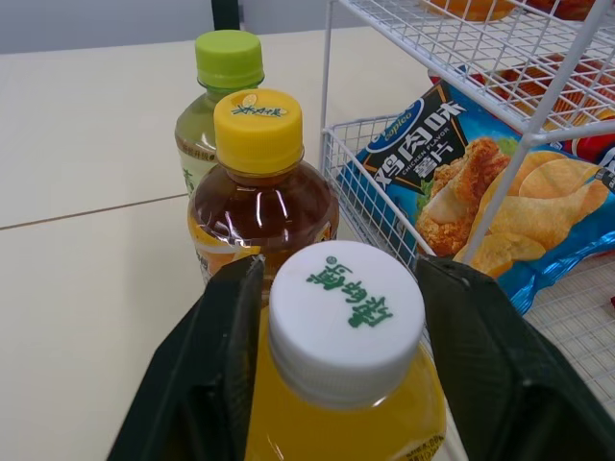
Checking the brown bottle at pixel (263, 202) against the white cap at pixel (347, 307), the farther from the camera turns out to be the brown bottle.
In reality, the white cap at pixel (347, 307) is 3cm wide.
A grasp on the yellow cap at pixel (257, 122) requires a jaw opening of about 3cm.
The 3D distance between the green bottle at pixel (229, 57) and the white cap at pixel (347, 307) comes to 13cm.
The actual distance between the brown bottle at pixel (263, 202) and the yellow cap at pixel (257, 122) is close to 3cm.
